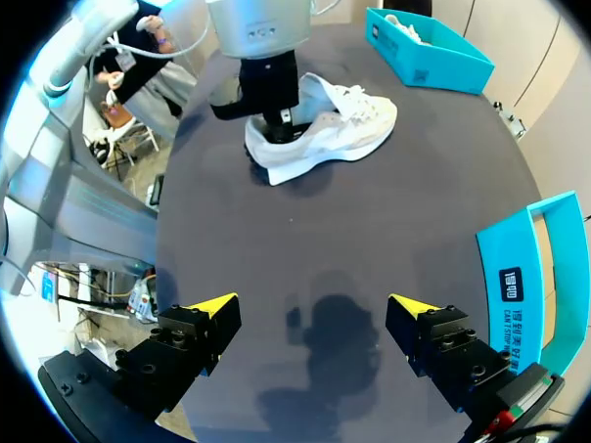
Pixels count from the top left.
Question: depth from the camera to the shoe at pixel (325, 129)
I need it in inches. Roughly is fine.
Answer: 11

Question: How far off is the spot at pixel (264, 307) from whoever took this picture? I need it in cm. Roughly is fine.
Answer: 31

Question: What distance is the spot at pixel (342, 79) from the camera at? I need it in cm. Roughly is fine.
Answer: 43

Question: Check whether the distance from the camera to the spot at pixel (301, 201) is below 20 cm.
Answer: nope

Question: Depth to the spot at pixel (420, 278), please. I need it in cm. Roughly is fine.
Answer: 27

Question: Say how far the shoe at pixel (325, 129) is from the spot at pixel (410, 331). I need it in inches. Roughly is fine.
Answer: 11

